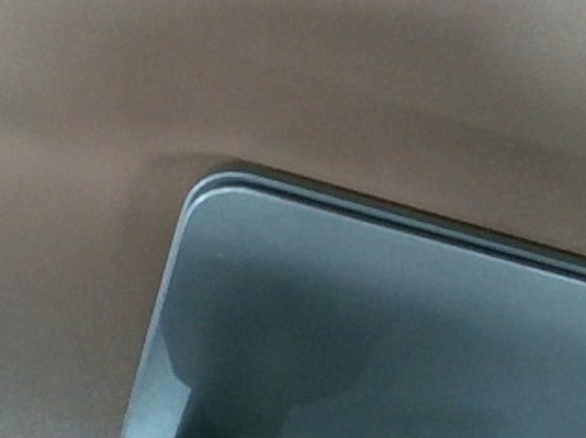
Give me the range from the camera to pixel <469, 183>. 14.6 cm.
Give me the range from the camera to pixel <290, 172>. 14.2 cm.
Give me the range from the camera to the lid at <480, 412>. 16.4 cm.
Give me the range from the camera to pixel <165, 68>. 13.2 cm.
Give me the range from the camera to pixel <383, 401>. 16.1 cm.
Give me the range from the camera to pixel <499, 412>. 16.4 cm.
